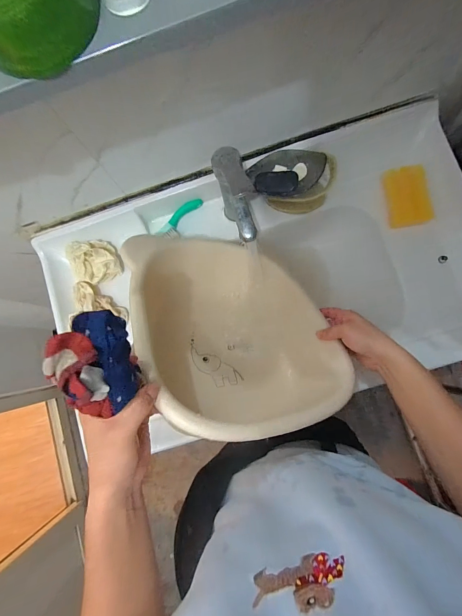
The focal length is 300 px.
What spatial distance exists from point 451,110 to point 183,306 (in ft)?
2.066

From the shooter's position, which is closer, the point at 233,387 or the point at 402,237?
the point at 233,387

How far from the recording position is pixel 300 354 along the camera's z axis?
0.556 meters

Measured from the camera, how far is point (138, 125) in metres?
0.430

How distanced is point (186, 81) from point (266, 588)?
55.0 cm

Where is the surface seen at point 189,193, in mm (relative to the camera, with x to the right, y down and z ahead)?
(-82, -228, 591)

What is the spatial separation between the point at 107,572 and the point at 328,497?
222 mm

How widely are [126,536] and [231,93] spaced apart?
1.847 ft

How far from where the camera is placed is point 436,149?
1.747ft

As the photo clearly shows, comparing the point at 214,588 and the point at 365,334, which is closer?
the point at 214,588

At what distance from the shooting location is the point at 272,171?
0.554 m

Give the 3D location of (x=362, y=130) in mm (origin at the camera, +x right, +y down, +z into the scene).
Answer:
(237, -320, 537)

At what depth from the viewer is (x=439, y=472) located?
0.358 m

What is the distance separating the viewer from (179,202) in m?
0.596

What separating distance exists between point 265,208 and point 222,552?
1.805 ft

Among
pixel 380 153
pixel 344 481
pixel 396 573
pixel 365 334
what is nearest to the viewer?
pixel 396 573

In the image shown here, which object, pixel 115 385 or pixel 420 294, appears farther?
pixel 420 294

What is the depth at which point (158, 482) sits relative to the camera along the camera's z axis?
1324 millimetres

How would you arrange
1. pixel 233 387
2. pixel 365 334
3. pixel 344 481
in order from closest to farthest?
pixel 344 481 → pixel 365 334 → pixel 233 387

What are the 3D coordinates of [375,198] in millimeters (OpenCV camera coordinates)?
(272, -207, 560)

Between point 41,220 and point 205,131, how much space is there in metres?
0.346

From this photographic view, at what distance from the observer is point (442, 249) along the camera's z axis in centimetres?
54.4

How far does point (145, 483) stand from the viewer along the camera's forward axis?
129.3 centimetres
